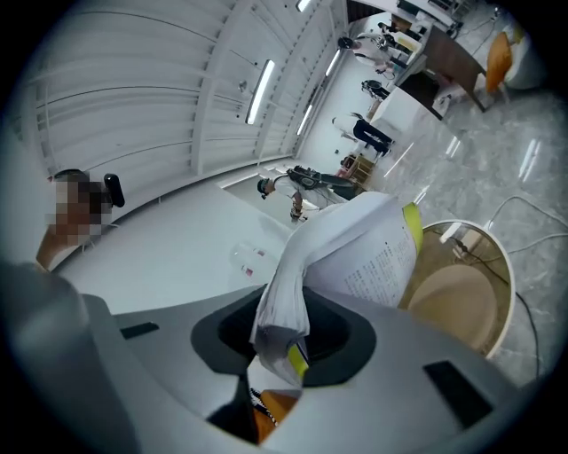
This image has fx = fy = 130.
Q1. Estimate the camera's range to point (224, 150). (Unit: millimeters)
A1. 2483 mm

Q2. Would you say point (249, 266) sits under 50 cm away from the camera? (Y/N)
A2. N

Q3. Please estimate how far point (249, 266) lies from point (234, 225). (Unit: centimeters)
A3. 83.4 cm

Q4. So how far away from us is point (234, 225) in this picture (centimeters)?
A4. 176.5 cm

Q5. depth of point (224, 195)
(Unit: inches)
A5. 86.0 in

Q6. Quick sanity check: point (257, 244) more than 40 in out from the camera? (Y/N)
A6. Y

